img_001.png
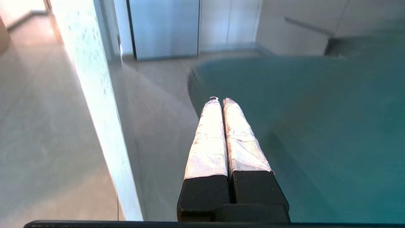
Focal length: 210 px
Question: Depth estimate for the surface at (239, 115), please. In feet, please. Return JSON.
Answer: {"answer_ft": 0.4}

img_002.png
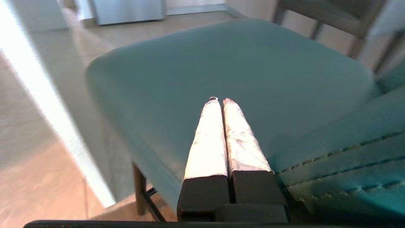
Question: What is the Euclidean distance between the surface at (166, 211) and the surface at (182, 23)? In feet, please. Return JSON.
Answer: {"answer_ft": 6.2}

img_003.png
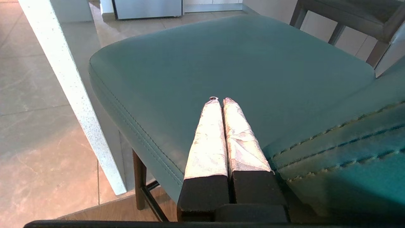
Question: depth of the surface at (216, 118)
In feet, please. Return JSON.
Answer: {"answer_ft": 0.4}

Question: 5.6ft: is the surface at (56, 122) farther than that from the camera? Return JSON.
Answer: {"answer": false}

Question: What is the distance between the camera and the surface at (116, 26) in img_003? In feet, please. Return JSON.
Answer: {"answer_ft": 6.1}

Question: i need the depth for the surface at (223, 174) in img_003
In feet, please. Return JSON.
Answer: {"answer_ft": 0.3}

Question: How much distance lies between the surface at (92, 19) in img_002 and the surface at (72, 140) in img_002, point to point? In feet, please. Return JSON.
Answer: {"answer_ft": 5.9}

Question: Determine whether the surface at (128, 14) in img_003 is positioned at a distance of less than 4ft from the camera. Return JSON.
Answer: {"answer": false}

